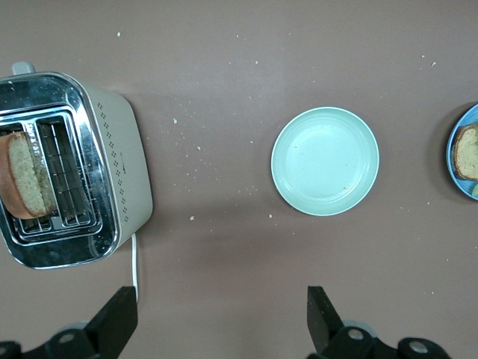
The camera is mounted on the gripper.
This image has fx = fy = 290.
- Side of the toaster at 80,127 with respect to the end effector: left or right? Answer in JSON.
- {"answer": "left"}
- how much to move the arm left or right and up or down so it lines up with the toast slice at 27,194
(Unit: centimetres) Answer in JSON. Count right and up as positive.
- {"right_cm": -24.0, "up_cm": 3.3}
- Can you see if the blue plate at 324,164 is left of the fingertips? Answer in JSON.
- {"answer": false}
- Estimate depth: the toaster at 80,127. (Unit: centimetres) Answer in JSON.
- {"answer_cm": 35.4}
